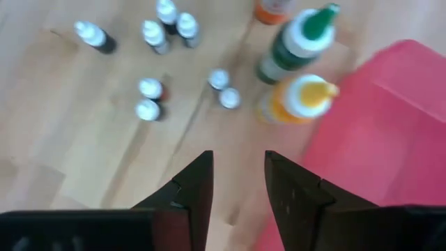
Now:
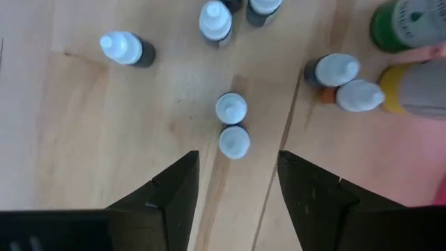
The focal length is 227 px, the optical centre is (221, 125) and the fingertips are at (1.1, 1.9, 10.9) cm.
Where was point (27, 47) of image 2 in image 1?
[25, 20]
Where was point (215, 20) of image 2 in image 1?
[149, 31]
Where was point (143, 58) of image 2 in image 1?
[105, 46]
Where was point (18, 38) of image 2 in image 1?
[20, 13]
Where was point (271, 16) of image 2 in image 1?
[192, 41]
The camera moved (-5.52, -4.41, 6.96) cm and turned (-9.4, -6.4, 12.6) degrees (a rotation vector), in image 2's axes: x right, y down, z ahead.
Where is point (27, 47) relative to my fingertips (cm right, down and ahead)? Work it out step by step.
In image 1: (25, 20)
Lens distortion: small
Corrected for the turn = (25, 20) rotated by (9.4, 6.4, -12.6) degrees = (32, 27)
Parallax in y = 27 − 47 = -20 px
Pixels from centre = 27 − 125 = -98 px
Depth = (focal length × move down − pixels from centre × move ahead) ÷ parallax = (227 × (-4.41) − (-98) × 6.96) ÷ (-20) = (-1001.07 − (-682.08)) ÷ (-20) = -318.99 ÷ (-20) = 15.9 cm
Right of the camera ≈ -13.8 cm
Down from the camera ≈ -5.6 cm
From the fingertips = (right, down, depth) − fingertips = (-13.8, -5.6, 15.9) − (1.1, 1.9, 10.9) = (-14.9, -7.5, 5.0) cm
Is that point where the fingertips would close? no
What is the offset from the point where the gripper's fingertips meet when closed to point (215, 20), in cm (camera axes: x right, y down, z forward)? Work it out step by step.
In image 1: (149, 31)
Lens distortion: small
Corrected for the turn = (149, 31) rotated by (9.4, 6.4, -12.6) degrees = (148, 5)
Parallax in x = 148 − 215 = -67 px
Pixels from centre = 148 − 221 = -73 px
Depth = (focal length × move right − pixels from centre × move ahead) ÷ parallax = (227 × (-5.52) − (-73) × 6.96) ÷ (-67) = (-1253.04 − (-508.08)) ÷ (-67) = -744.96 ÷ (-67) = 11.1 cm
Right of the camera = (x − centre x) × depth ÷ focal length = (215 − 221) × 11.1 ÷ 227 = -0.3 cm
Down from the camera = (y − centre y) × depth ÷ focal length = (20 − 125) × 11.1 ÷ 227 = -5.1 cm
From the fingertips = (right, down, depth) − fingertips = (-0.3, -5.1, 11.1) − (1.1, 1.9, 10.9) = (-1.4, -7.0, 0.2) cm
Is that point where the fingertips would close? no
